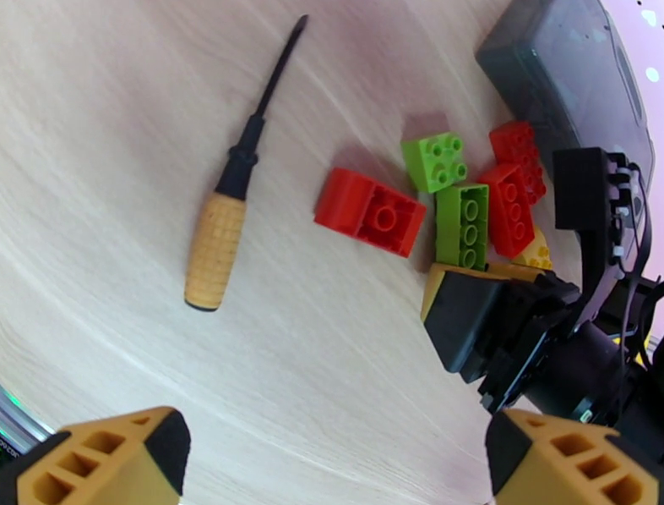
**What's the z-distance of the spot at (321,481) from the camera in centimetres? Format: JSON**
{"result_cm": 24.9}

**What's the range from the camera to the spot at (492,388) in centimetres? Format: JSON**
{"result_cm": 15.7}

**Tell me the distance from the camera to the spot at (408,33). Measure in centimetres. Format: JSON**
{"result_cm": 19.0}

